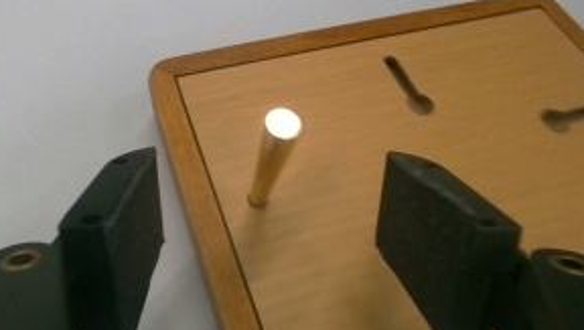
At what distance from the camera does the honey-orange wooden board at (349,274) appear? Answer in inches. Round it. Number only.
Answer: 5
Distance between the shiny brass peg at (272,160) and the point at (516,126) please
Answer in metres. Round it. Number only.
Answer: 0.10
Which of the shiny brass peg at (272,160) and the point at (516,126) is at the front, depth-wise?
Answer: shiny brass peg at (272,160)
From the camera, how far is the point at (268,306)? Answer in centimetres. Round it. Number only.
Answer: 11
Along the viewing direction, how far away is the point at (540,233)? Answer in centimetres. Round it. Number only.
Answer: 14
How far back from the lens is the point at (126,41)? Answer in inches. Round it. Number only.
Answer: 7
